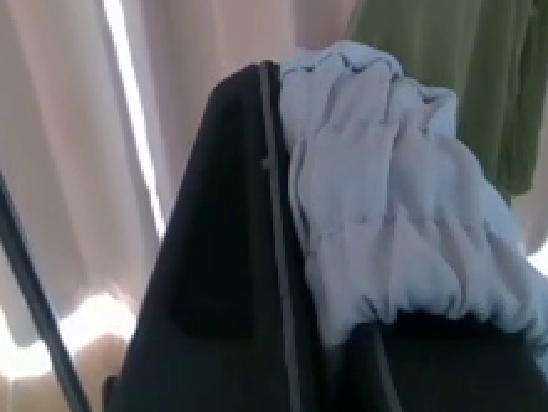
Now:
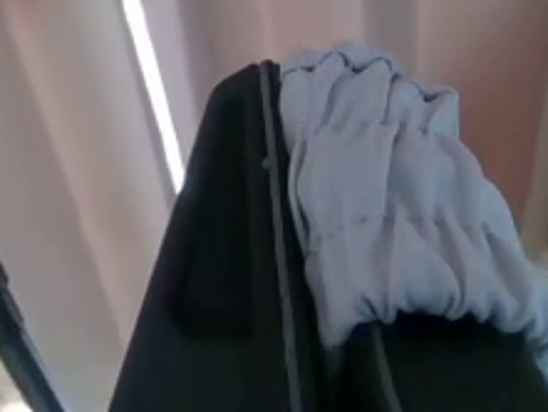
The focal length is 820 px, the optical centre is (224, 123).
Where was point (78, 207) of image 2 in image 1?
[42, 111]
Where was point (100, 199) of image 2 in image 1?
[61, 103]
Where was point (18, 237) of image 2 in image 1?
out of view
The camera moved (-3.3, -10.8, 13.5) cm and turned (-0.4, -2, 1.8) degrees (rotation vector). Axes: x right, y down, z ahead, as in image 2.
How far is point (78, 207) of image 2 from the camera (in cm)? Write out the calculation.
Match in image 1: (42, 111)
Lens distortion: small
With the camera's turn undone = (42, 111) rotated by (0.4, 2, -1.8) degrees = (71, 111)
Disparity in y = 111 - 207 = -96 px
Pixels from centre = 111 - 123 = -12 px
Depth = (focal length × move down - pixels from centre × move ahead) / disparity = (820 × (-10.8) - (-12) × 13.5) / (-96) = (-8856 - (-162)) / (-96) = -8694 / (-96) = 90.6 cm
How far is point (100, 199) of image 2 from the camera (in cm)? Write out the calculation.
Match in image 1: (61, 103)
Lens distortion: small
With the camera's turn undone = (61, 103) rotated by (0.4, 2, -1.8) degrees = (90, 102)
Disparity in y = 102 - 199 = -97 px
Pixels from centre = 102 - 123 = -21 px
Depth = (focal length × move down - pixels from centre × move ahead) / disparity = (820 × (-10.8) - (-21) × 13.5) / (-97) = (-8856 - (-283.5)) / (-97) = -8572.5 / (-97) = 88.4 cm
